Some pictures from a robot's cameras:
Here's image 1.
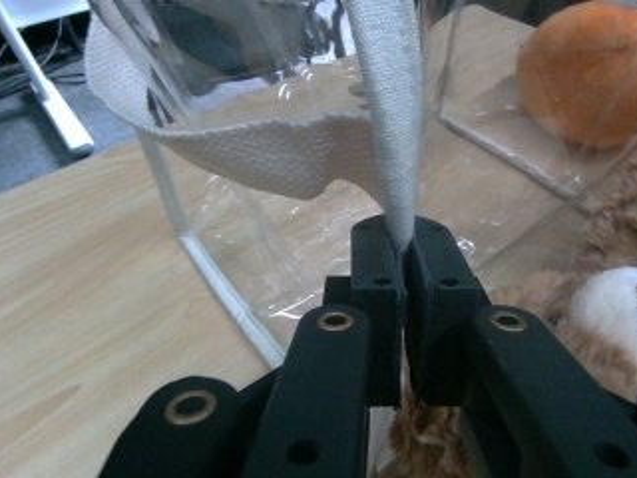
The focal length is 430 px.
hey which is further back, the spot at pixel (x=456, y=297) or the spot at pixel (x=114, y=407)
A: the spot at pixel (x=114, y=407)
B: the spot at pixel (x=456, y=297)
A
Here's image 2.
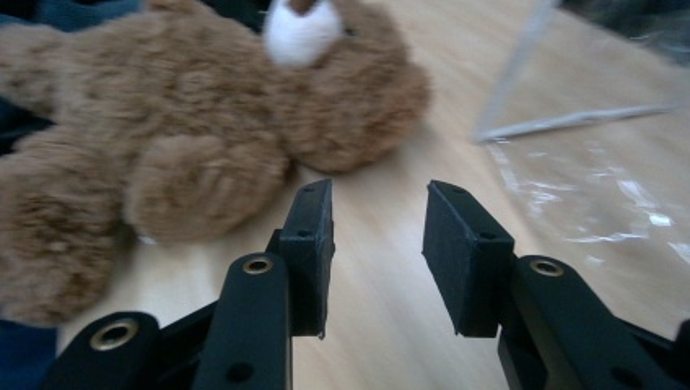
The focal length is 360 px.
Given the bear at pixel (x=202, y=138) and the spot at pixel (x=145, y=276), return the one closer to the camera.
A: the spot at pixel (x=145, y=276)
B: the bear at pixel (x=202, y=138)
B
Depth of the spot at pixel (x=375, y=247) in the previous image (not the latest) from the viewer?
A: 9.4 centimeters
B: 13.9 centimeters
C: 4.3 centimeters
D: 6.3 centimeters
A
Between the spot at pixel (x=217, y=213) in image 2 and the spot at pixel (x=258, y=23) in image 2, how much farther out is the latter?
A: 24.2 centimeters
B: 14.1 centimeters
B
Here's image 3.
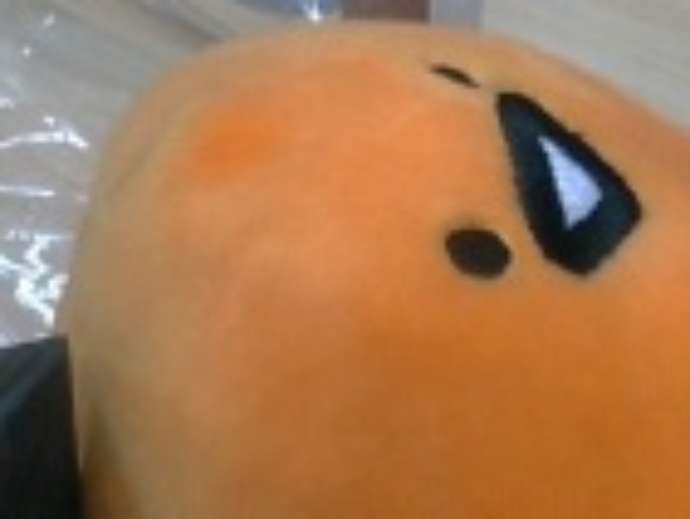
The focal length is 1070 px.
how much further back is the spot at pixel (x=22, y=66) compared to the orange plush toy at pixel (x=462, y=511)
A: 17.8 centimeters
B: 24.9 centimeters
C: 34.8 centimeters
A
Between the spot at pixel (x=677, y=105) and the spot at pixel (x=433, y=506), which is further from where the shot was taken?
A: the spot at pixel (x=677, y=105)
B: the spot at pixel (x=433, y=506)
A
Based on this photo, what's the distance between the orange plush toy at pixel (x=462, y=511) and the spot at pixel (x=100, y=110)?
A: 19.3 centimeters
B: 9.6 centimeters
A
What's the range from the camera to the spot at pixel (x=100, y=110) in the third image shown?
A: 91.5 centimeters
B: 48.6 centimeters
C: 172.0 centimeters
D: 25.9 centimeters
D
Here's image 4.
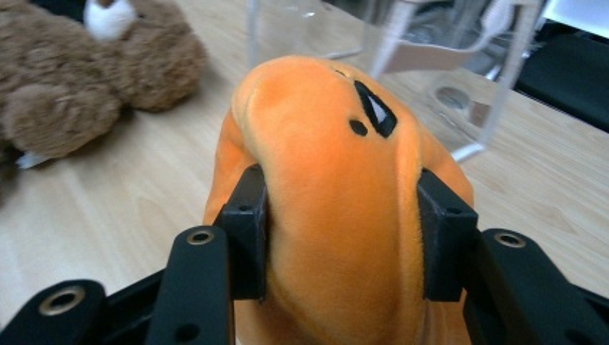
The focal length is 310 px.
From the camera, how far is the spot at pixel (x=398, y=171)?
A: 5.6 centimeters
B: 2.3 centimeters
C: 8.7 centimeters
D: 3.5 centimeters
C
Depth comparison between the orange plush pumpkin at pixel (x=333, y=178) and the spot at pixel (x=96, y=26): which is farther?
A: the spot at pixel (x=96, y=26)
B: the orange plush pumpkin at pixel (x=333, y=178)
A
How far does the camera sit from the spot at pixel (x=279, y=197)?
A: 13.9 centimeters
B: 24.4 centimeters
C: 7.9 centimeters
C
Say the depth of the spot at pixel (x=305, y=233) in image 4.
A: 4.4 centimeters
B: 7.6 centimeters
B
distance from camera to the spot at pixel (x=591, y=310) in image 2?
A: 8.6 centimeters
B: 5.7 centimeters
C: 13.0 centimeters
B
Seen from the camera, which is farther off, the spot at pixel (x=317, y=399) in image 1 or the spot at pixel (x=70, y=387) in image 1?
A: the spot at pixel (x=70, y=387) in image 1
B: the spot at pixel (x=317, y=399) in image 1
A
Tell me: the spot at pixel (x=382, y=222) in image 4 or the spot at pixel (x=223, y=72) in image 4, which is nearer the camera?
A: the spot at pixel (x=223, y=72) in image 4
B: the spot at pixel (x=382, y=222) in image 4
B
